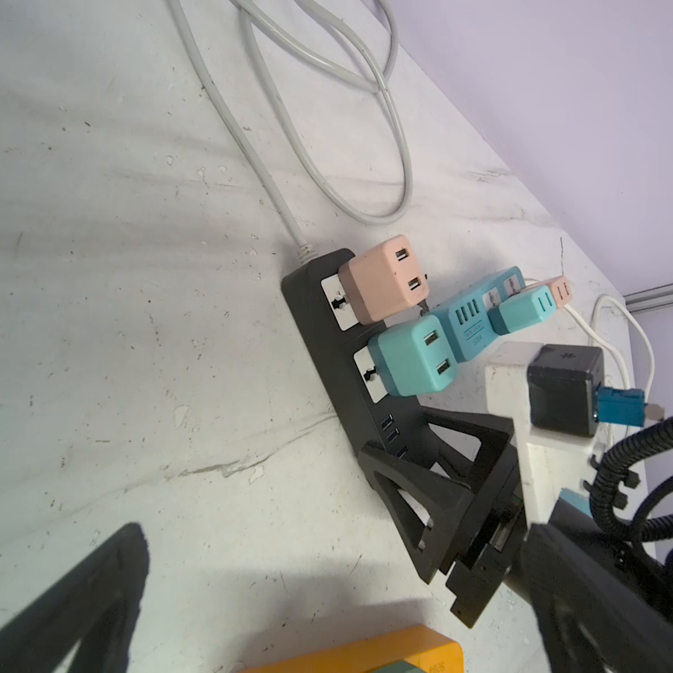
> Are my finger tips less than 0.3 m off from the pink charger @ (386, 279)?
Yes.
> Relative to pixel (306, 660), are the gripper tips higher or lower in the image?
Higher.
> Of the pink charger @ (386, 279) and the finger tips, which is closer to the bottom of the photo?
The finger tips.
